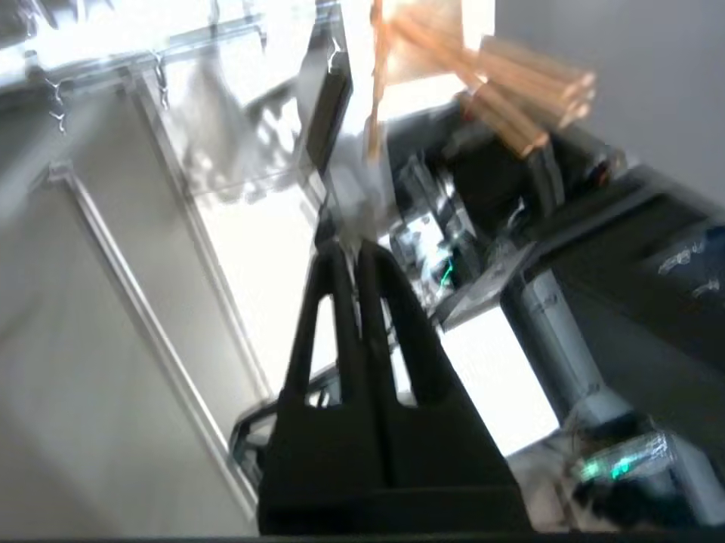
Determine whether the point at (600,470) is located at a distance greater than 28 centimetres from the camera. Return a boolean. true
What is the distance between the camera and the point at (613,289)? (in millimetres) ~362 millimetres
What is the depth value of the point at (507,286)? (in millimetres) ~405 millimetres
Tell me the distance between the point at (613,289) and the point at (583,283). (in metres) ~0.020 metres
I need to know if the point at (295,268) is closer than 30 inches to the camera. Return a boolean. false
